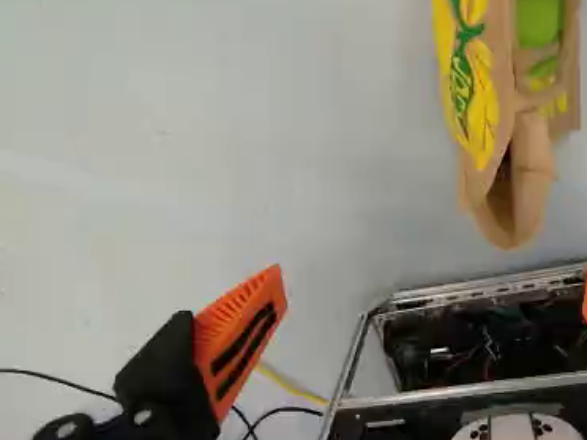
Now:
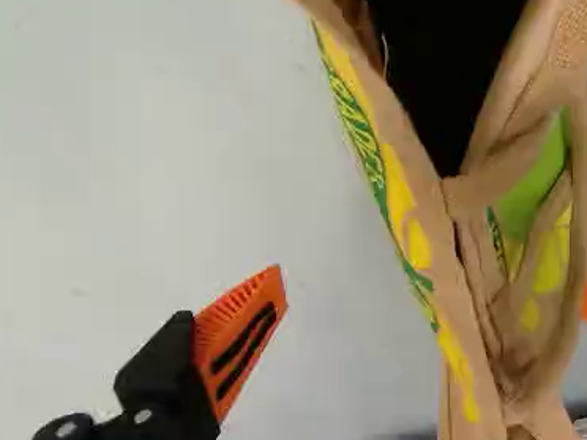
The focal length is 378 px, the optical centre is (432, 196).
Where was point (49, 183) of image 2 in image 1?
[165, 27]
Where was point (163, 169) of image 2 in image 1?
[261, 24]
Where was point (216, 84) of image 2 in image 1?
out of view
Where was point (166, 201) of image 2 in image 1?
[257, 51]
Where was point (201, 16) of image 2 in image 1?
out of view
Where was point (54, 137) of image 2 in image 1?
out of view
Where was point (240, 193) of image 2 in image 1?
[317, 49]
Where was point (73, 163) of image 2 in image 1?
[190, 11]
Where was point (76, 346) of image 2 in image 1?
[146, 181]
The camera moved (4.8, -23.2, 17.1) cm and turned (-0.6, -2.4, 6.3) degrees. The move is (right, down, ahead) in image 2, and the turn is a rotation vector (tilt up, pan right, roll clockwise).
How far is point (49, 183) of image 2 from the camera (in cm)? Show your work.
Match in image 1: (165, 27)
Lens distortion: too large to triangulate
Depth ≈ 49.7 cm
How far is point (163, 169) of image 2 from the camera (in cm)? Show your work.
Match in image 1: (261, 24)
Lens distortion: small
Corrected for the turn = (261, 24) rotated by (0.6, 2.4, -6.3) degrees = (261, 41)
Shift in y = 41 − 169 = -128 px
Pixels from centre = 41 − 196 = -155 px
Depth = (focal length × move down − pixels from centre × move ahead) / shift = (378 × (-23.2) − (-155) × 17.1) / (-128) = (-8769.6 − (-2650.5)) / (-128) = -6119.1 / (-128) = 47.8 cm
